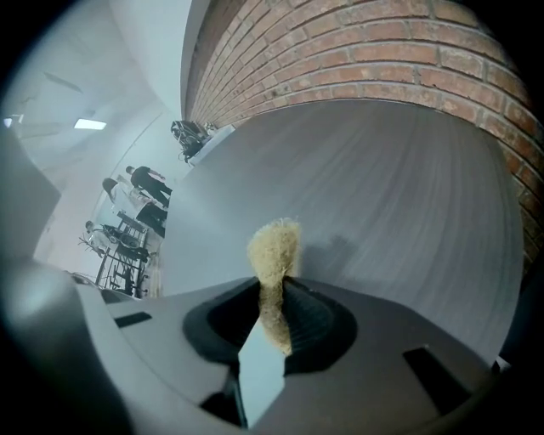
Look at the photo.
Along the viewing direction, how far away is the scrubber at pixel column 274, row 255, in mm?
102
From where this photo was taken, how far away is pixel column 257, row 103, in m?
0.639
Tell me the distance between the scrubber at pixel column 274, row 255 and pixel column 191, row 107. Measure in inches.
101.5
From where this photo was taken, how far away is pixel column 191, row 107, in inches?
58.9
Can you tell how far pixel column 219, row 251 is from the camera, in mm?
215
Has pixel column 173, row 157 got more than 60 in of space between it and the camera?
Yes.
